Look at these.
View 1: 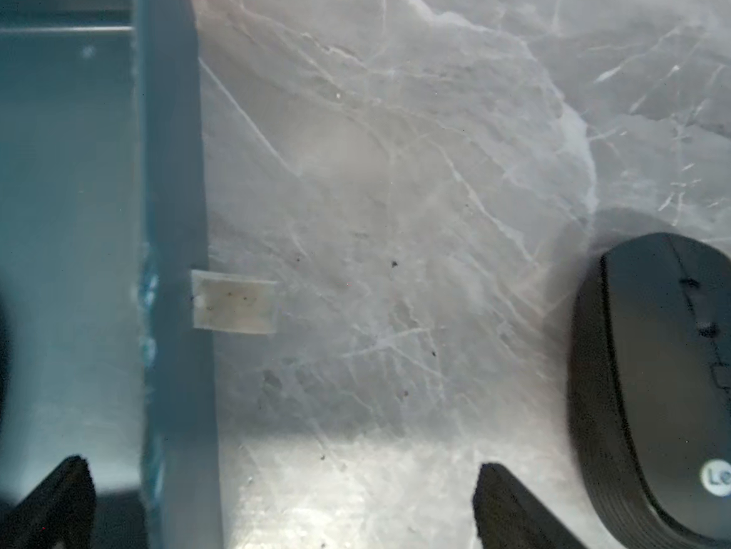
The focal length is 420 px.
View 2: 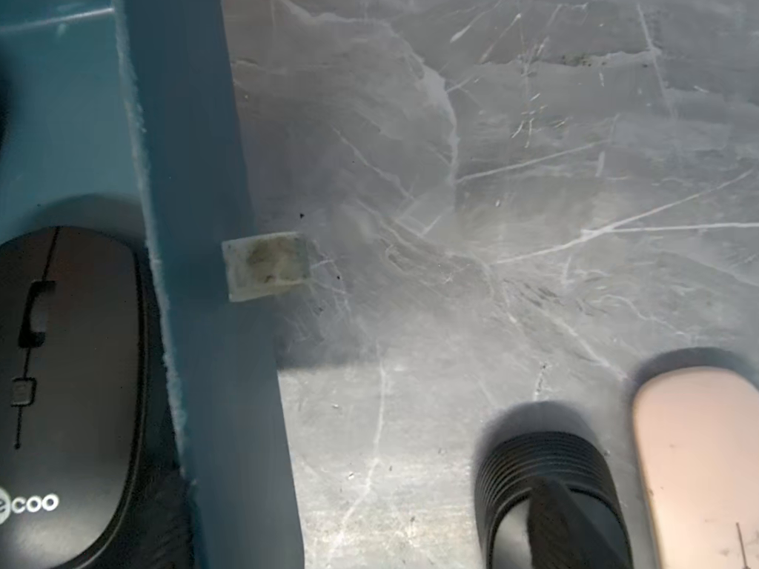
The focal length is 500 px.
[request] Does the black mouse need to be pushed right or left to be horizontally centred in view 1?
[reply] left
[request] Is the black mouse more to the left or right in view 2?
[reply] left
